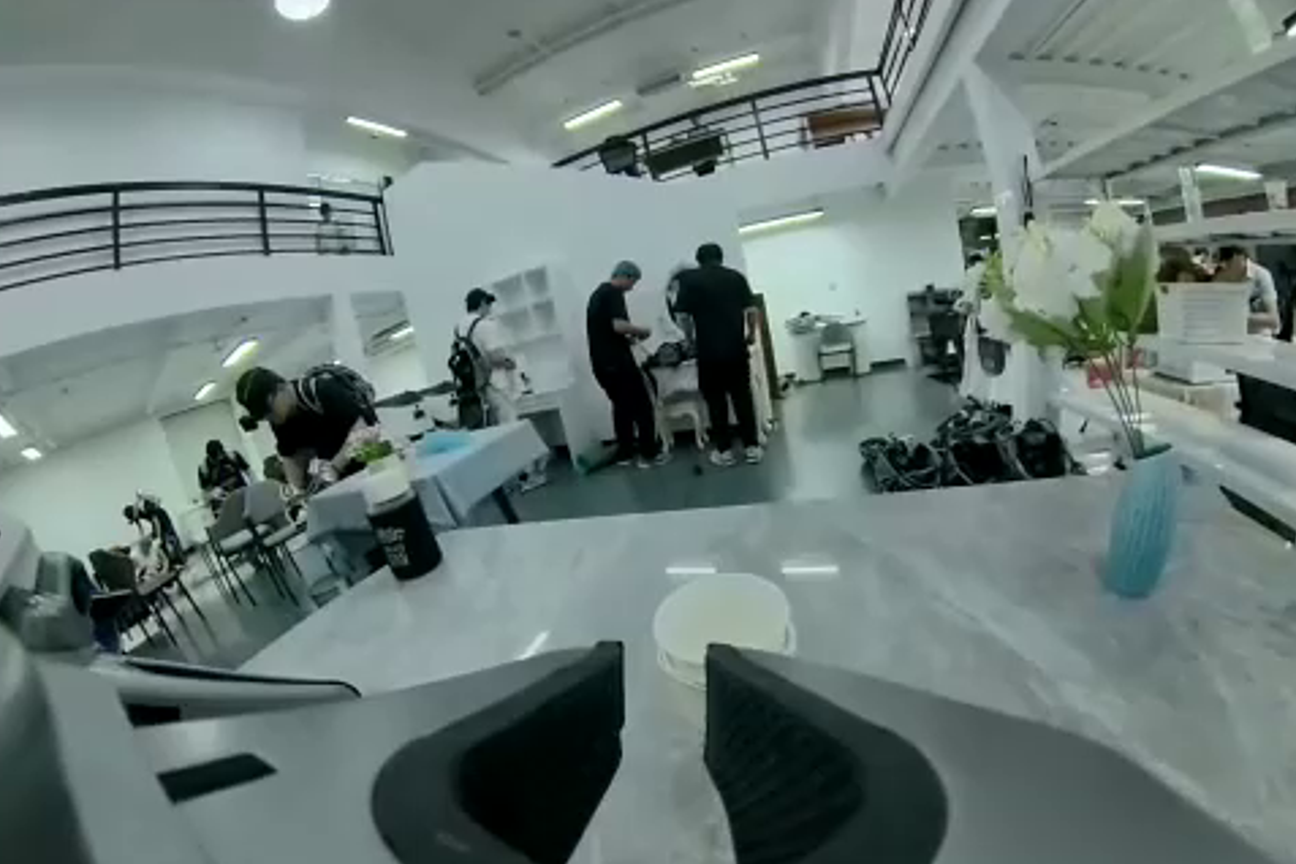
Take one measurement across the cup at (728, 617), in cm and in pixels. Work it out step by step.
True size ≈ 7.4 cm
Endpoints: (654, 648), (783, 595)
Size in the image = √((783 - 654)² + (648 - 595)²) = 139 px
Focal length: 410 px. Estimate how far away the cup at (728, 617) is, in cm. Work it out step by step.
Depth = focal length · true size / size in the image = 410 · 7.4 / 139 = 21.8 cm
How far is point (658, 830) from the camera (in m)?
0.182
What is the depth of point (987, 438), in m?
1.884
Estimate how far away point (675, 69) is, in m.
4.476
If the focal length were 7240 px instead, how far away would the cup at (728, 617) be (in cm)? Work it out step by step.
Depth = focal length · true size / size in the image = 7240 · 7.4 / 139 = 385.4 cm
